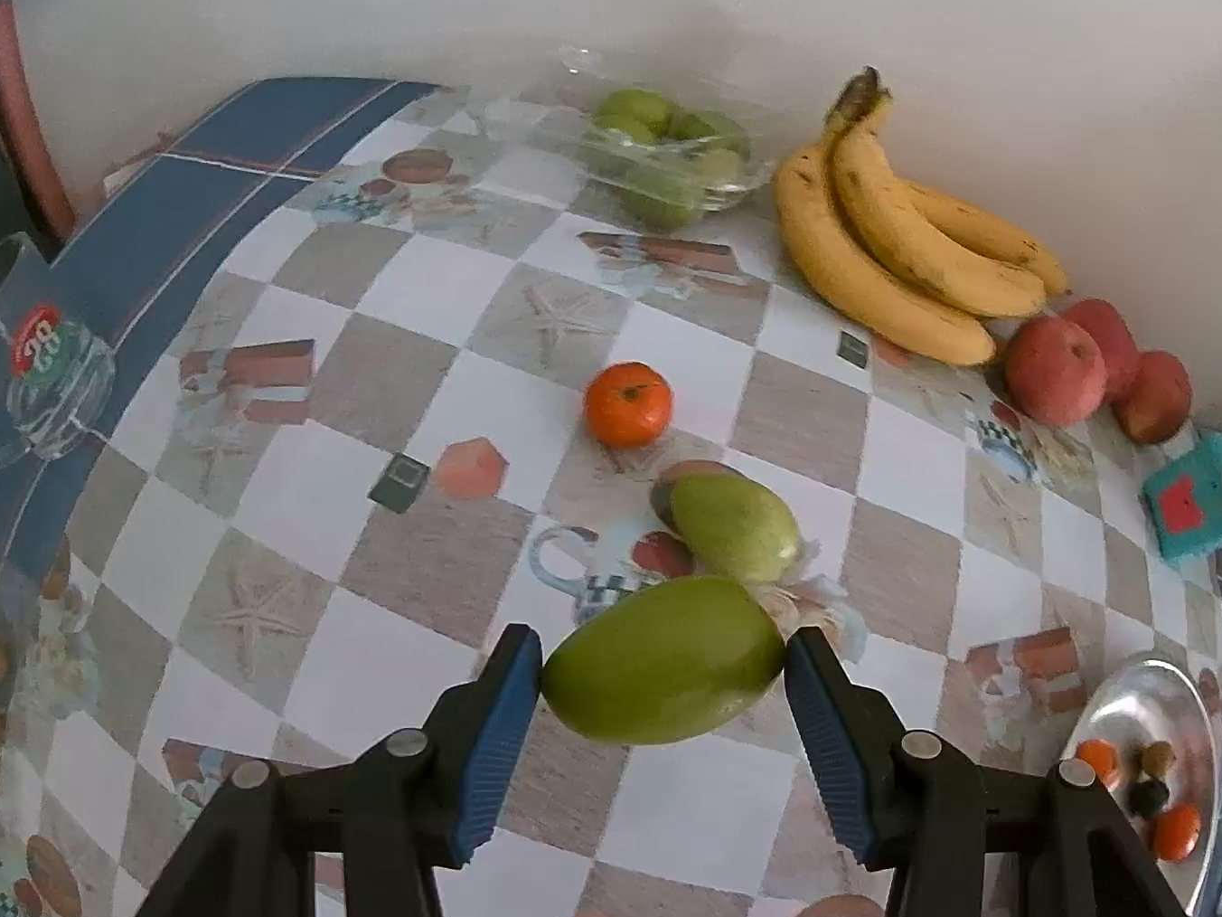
Question: Trimming the image from the top edge downward, which of the large green mango at (662, 672) or the green pear at (734, 527) stays visible longer?
Answer: the large green mango

Question: Switching sharp focus from the green pear at (734, 527) to the large green mango at (662, 672), should the focus distance move farther or nearer?
Answer: nearer

